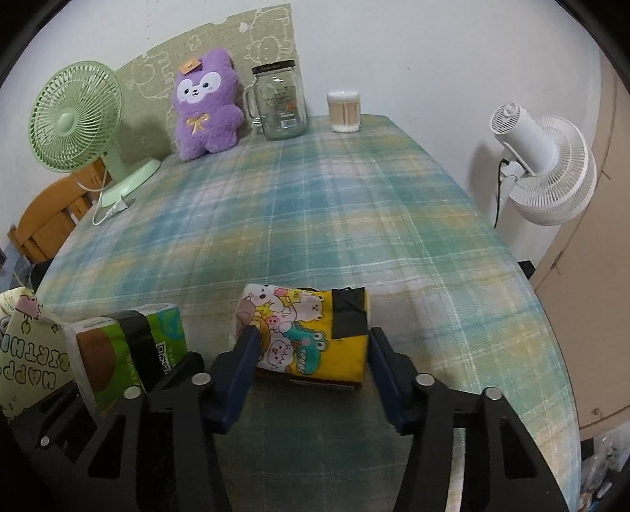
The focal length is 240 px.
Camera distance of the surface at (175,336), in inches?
4.6
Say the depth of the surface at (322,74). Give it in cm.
37.1
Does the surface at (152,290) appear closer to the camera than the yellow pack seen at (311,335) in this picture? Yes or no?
no
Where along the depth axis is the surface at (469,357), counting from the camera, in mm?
117
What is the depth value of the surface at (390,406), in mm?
75
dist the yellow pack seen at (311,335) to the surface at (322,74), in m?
0.502
